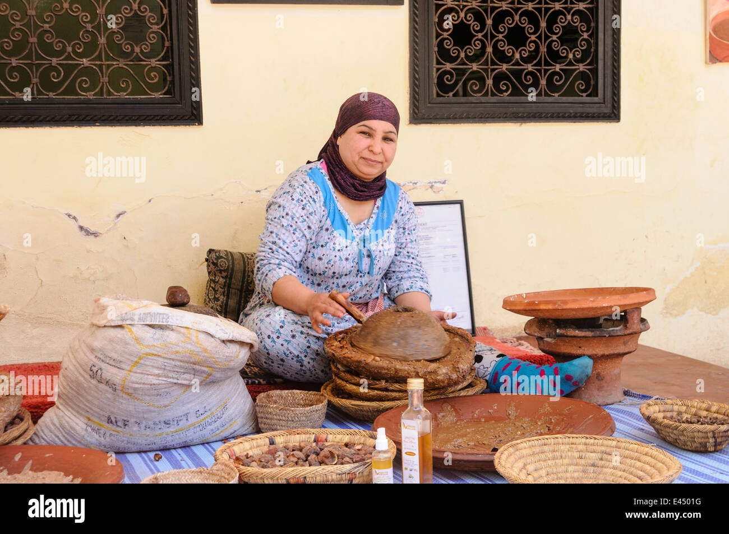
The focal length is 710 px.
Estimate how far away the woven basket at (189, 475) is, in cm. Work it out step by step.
Endpoints: (142, 479), (238, 479)
Physical span ≈ 25.0 cm
Apparent span = 238 - 142 = 96 px
Distance = focal length × physical span / apparent span = 710 × 25.0 / 96 = 184.9 cm
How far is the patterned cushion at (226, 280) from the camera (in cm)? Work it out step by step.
Endpoints: (232, 251), (233, 320)
Physical span ≈ 37.1 cm
Apparent span = √((233 - 232)² + (320 - 251)²) = 69 px
Distance = focal length × physical span / apparent span = 710 × 37.1 / 69 = 381.8 cm
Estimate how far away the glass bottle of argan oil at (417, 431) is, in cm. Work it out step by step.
Endpoints: (415, 378), (417, 483)
Physical span ≈ 26.7 cm
Apparent span = √((417 - 415)² + (483 - 378)²) = 105 px
Distance = focal length × physical span / apparent span = 710 × 26.7 / 105 = 180.5 cm
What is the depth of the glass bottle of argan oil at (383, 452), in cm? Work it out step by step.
Endpoints: (380, 427), (383, 483)
Physical span ≈ 13.5 cm
Apparent span = √((383 - 380)² + (483 - 427)²) = 56 px
Distance = focal length × physical span / apparent span = 710 × 13.5 / 56 = 171.2 cm
